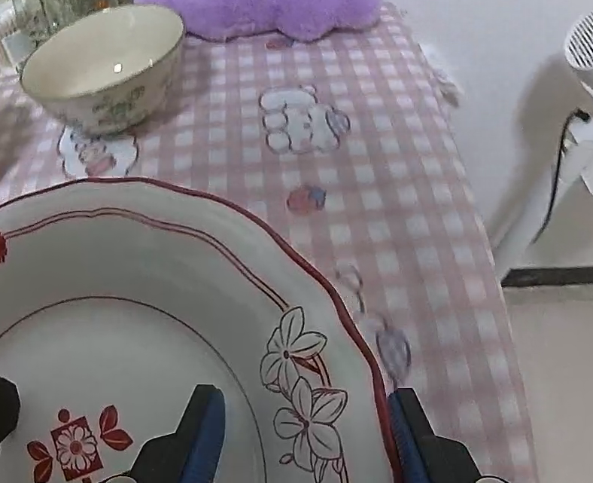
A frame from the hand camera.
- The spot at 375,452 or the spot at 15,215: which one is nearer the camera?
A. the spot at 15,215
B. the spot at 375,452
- B. the spot at 375,452
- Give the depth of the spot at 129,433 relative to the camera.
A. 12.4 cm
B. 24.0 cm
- A. 12.4 cm
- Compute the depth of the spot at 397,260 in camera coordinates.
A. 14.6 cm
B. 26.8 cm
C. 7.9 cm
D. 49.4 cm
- B. 26.8 cm
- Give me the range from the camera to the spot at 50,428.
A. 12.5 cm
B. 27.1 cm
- A. 12.5 cm
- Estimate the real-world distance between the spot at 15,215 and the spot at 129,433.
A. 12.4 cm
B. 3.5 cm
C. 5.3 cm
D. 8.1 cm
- D. 8.1 cm
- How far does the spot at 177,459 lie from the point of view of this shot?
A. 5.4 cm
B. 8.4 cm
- B. 8.4 cm
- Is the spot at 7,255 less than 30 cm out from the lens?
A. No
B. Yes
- B. Yes
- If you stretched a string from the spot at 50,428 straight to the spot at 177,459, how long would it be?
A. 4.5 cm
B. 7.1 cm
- B. 7.1 cm
